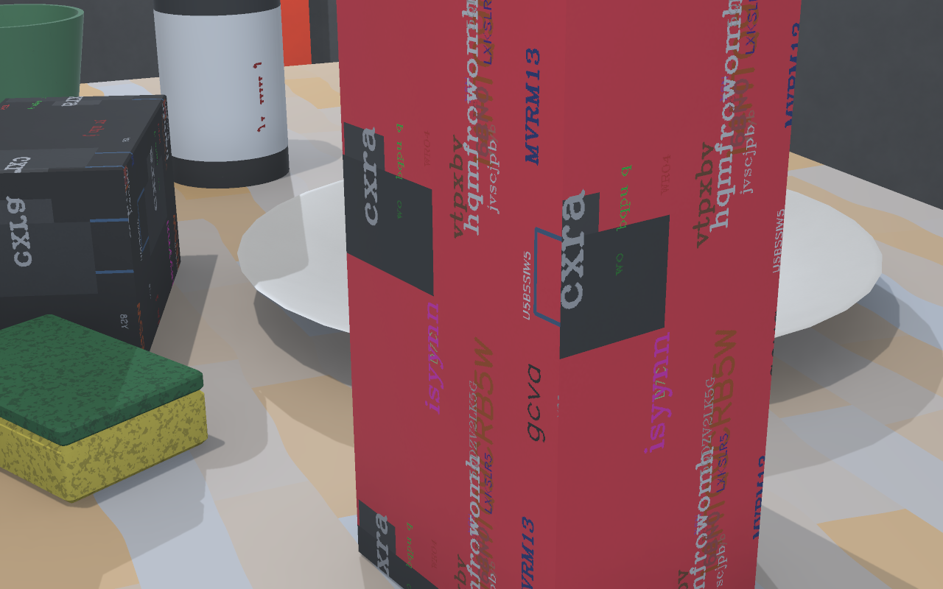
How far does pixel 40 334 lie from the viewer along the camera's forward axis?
0.466 metres

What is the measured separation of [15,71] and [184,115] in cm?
10.1

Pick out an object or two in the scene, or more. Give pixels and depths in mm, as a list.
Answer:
- sponge (90, 407): 411 mm

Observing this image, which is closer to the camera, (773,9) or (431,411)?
(773,9)

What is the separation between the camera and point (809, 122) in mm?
3181

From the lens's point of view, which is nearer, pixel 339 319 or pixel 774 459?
pixel 774 459

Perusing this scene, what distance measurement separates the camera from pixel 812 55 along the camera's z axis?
312.6 centimetres

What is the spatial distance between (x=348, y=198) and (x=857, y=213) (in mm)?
408

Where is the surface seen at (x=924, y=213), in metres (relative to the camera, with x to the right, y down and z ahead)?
(0.228, -0.041, 0.678)

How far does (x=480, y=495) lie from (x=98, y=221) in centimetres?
22.1

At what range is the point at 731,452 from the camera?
0.325m

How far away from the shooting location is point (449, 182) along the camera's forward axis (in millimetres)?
302

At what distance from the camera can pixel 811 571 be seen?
0.370 m

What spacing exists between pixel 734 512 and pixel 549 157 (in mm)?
114

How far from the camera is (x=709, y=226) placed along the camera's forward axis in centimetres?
29.8

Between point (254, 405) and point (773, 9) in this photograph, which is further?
point (254, 405)

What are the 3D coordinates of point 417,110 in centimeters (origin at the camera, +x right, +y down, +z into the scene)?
(-1.2, -4.2, 30.7)

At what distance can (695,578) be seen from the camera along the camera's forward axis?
33.1 centimetres
